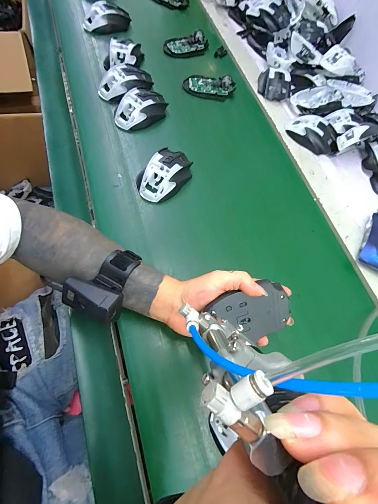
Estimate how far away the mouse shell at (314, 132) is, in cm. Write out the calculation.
Edge pixels: (295, 119), (335, 153)
Actual size: about 11.0 cm
Size in the image = sqrt((335 - 295)^2 + (153 - 119)^2) = 52 px
Focal length: about 260 px
Distance = focal length * actual size / size in the image = 260 * 11.0 / 52 = 55.0 cm
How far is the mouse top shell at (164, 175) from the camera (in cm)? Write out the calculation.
Edge pixels: (141, 197), (184, 154)
Actual size: about 10.8 cm
Size in the image = sqrt((184 - 141)^2 + (197 - 154)^2) = 61 px
Distance = focal length * actual size / size in the image = 260 * 10.8 / 61 = 46.0 cm
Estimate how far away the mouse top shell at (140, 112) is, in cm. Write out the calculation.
Edge pixels: (115, 110), (166, 110)
Actual size: about 10.1 cm
Size in the image = 166 - 115 = 51 px
Distance = focal length * actual size / size in the image = 260 * 10.1 / 51 = 51.5 cm
